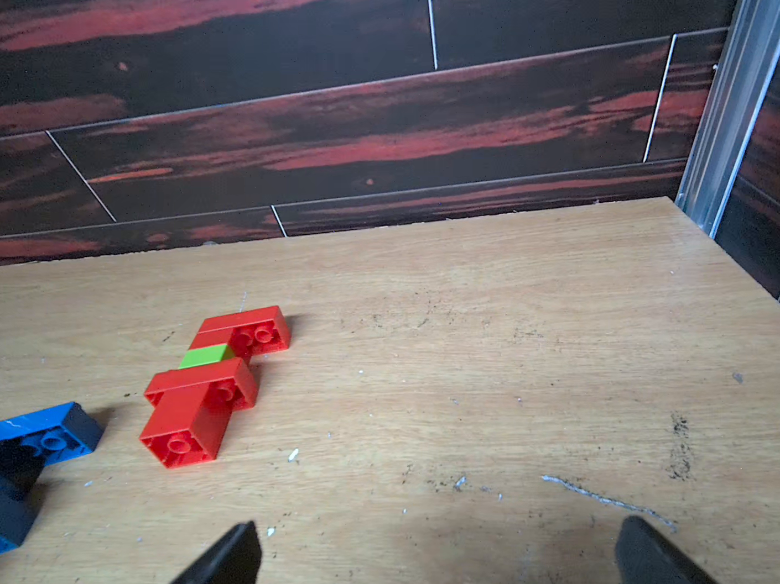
the lime green brick offset from gripper (L/R) = 16.6 cm to the left.
TCP to the lime green brick along tool axis = 17.3 cm.
